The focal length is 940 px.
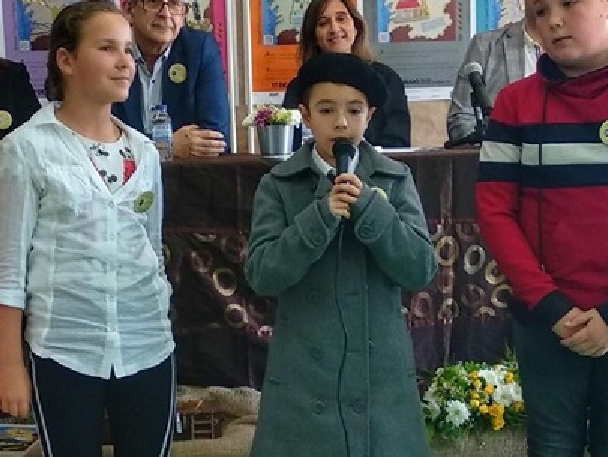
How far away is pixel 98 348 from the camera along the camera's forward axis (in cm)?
174

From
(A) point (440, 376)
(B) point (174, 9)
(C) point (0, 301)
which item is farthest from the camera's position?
(B) point (174, 9)

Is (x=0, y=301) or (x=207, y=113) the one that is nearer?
(x=0, y=301)

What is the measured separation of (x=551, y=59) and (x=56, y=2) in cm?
246

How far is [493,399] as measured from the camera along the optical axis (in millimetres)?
2266

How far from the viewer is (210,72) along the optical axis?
294 centimetres

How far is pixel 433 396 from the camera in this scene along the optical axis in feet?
7.50

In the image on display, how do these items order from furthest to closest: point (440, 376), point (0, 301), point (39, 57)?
point (39, 57), point (440, 376), point (0, 301)

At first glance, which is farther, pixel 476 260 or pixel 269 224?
pixel 476 260

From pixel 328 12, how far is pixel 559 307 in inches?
61.3

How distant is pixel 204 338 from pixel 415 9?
1.91m

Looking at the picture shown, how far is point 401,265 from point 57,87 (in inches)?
29.6

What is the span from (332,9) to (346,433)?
1.68 m

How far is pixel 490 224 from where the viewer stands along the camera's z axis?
186cm

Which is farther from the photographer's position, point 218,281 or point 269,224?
point 218,281

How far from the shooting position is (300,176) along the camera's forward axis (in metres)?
1.79

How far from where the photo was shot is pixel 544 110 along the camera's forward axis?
181cm

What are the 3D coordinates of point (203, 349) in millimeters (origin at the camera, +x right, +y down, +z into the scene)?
(-281, 336, 2602)

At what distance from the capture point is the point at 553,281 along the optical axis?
5.95ft

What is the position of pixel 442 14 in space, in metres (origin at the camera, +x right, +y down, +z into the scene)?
(0.57, -0.88, 3.90)

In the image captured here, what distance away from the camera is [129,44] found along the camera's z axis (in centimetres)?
180

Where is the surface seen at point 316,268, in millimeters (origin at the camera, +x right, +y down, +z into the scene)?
(22, 74, 1758)

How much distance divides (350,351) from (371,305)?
96mm
